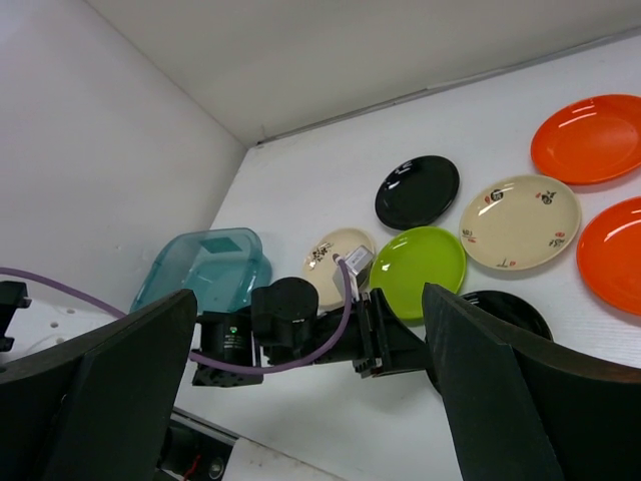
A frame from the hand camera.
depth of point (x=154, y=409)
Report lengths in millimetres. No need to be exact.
111 mm

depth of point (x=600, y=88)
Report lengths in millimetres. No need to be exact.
574 mm

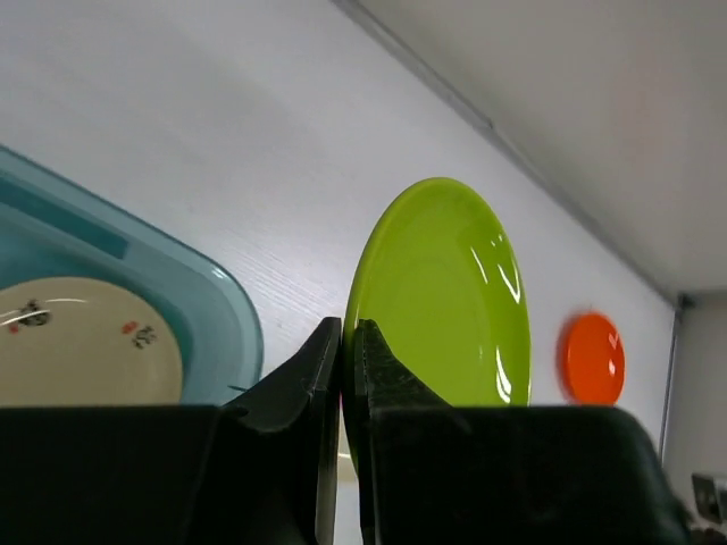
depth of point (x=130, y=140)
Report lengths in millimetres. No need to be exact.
374 mm

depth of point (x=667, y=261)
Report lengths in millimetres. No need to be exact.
785 mm

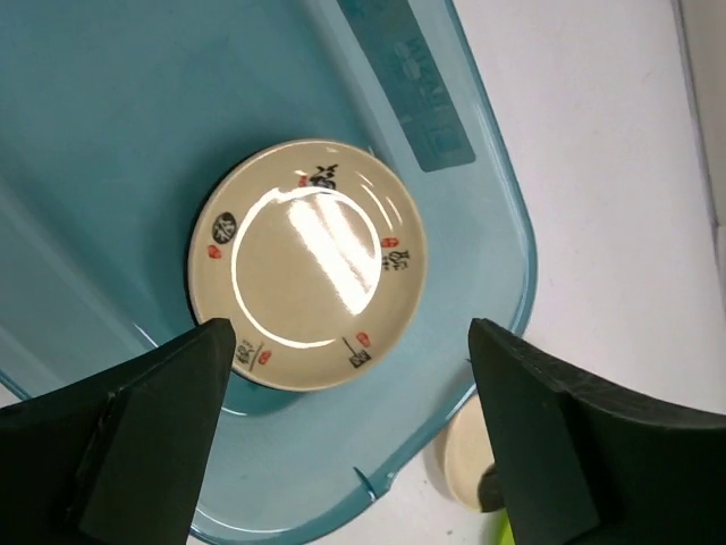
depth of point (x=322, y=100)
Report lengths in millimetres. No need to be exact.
278 mm

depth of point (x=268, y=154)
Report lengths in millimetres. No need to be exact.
245 mm

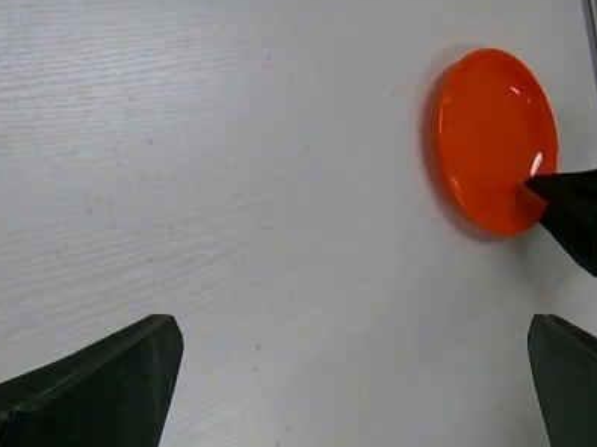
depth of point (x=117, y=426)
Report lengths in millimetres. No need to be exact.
118 mm

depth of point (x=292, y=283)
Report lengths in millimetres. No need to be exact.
371 mm

